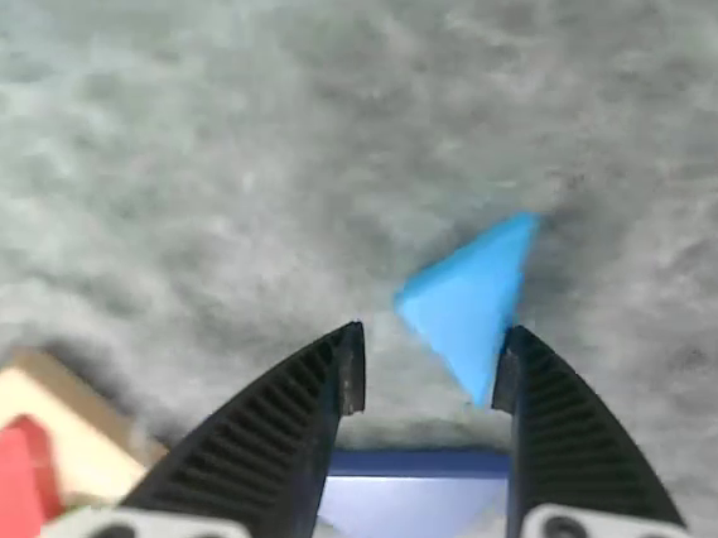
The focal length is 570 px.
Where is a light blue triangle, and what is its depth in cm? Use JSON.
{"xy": [476, 288], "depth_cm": 11.2}
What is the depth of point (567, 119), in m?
0.11
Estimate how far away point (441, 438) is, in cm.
14.5
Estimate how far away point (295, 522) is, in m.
0.09
